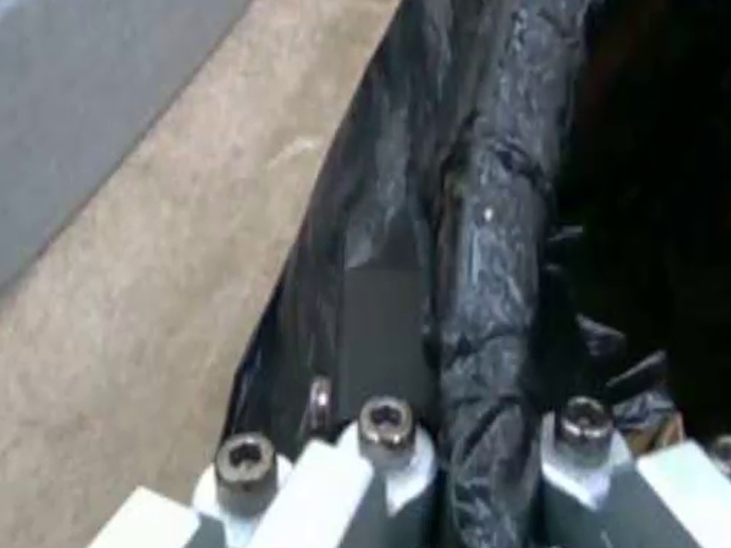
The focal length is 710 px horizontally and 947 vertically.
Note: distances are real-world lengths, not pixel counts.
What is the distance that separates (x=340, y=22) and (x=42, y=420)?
1.303ft

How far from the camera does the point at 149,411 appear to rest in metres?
0.494

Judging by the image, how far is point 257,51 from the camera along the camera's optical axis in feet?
2.202

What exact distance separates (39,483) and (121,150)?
0.218 metres

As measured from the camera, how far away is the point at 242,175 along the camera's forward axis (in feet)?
1.970

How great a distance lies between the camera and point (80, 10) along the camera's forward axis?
0.477 metres

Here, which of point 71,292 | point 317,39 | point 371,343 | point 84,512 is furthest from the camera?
point 317,39

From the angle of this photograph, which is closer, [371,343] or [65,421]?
[371,343]

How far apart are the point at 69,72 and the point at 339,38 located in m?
0.279

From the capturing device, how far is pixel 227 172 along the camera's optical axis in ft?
1.971

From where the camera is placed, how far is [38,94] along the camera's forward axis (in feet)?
1.552

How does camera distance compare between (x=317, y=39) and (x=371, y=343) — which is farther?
(x=317, y=39)

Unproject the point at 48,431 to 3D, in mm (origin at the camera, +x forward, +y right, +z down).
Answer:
(479, -215, 80)

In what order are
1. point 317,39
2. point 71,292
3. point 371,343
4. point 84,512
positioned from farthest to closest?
point 317,39 > point 71,292 > point 84,512 > point 371,343

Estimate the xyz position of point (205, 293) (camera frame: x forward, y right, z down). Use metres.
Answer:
(0.542, -0.122, 0.011)

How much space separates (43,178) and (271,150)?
18.7cm

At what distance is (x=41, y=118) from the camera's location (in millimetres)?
485

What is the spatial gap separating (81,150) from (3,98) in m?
0.091

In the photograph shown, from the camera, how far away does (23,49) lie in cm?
44.8

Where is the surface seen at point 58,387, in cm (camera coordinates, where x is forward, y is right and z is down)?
(49.5, -21.5, 5.9)

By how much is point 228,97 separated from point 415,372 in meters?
0.569

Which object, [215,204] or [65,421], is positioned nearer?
[65,421]

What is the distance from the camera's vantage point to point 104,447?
1.570ft
